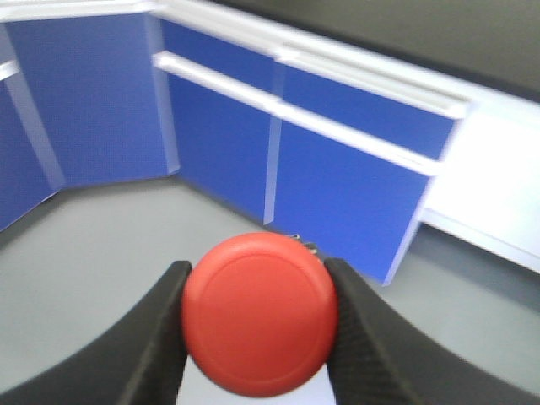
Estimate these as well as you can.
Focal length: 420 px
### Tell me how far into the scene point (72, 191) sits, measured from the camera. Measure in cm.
The depth is 150.2 cm.

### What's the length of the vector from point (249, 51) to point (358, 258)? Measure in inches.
Somewhere around 24.9 in.

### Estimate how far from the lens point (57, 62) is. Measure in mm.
Depth: 1118 mm.

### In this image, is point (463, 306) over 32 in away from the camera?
Yes.

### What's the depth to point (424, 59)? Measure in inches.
28.3 in from the camera.

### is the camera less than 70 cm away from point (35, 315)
No.

